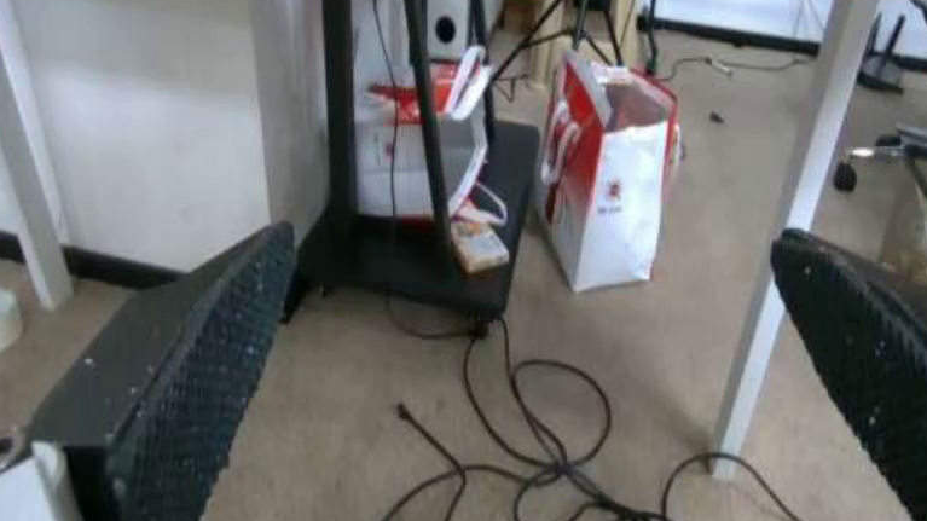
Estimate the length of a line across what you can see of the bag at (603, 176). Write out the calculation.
Actual size ≈ 27.7 cm
Opposite edges: (539, 165), (663, 187)
Size in the image = √((663 - 539)² + (187 - 165)²) = 126 px
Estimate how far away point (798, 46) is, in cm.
276.7
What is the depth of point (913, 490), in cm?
8.6
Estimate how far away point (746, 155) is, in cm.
189.2
